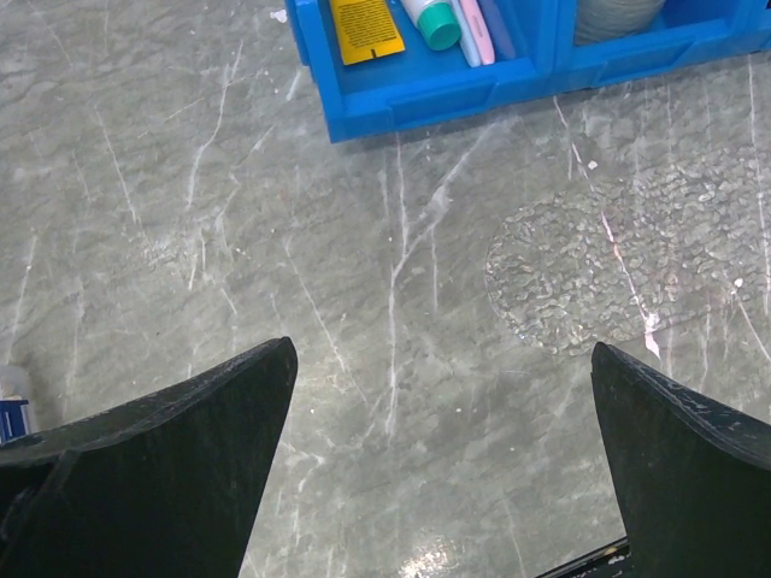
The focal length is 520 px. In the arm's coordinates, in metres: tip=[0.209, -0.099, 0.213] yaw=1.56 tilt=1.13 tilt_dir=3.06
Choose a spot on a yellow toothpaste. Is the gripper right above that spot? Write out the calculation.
Yellow toothpaste: pixel (369, 39)
Spot straight below the gripper: (405, 388)
Error right in the picture ≈ -0.038 m
Error up in the picture ≈ 0.249 m
Picture right, in the arm's axes = (cos(yaw), sin(yaw)) = (cos(1.56), sin(1.56)) = (0.011, 1.000)
Picture up, in the arm's axes = (-sin(yaw), cos(yaw)) = (-1.000, 0.011)
Move = error right × picture right + error up × picture up = -0.038 × (0.011, 1.000) + 0.249 × (-1.000, 0.011) = (-0.249, -0.035) m
Target = tip + move = (0.209, -0.099) + (-0.249, -0.035) = (-0.040, -0.134) m
Length of the move = √((-0.249)² + (-0.035)²) = 0.251 m
Lined up (within 0.02 m)? 0.251 ≥ 0.02, so no
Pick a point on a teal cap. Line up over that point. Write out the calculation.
Teal cap: pixel (447, 35)
Spot straight below the gripper: (405, 388)
Error right in the picture ≈ 0.019 m
Error up in the picture ≈ 0.252 m
Picture right, in the arm's axes = (cos(yaw), sin(yaw)) = (cos(1.56), sin(1.56)) = (0.011, 1.000)
Picture up, in the arm's axes = (-sin(yaw), cos(yaw)) = (-1.000, 0.011)
Move = error right × picture right + error up × picture up = 0.019 × (0.011, 1.000) + 0.252 × (-1.000, 0.011) = (-0.252, 0.022) m
Target = tip + move = (0.209, -0.099) + (-0.252, 0.022) = (-0.043, -0.077) m
Length of the move = √((-0.252)² + 0.022²) = 0.253 m
Lined up before moving (within 0.02 m)? 0.253 ≥ 0.02, so no
